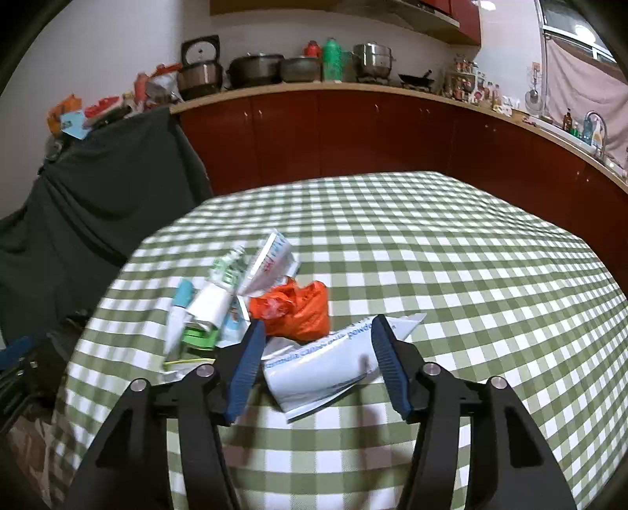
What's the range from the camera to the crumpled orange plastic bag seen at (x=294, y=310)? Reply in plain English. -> The distance between the camera and the crumpled orange plastic bag seen at (x=294, y=310) comes out to 0.14 metres.
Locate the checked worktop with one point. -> (x=451, y=275)
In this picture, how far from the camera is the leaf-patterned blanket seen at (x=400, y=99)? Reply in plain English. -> I don't see the leaf-patterned blanket anywhere in the frame.
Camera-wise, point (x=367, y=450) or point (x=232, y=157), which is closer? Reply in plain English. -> Of point (x=367, y=450) and point (x=232, y=157), the lower depth value goes to point (x=367, y=450).
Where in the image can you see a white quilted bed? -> I don't see any white quilted bed in this image.
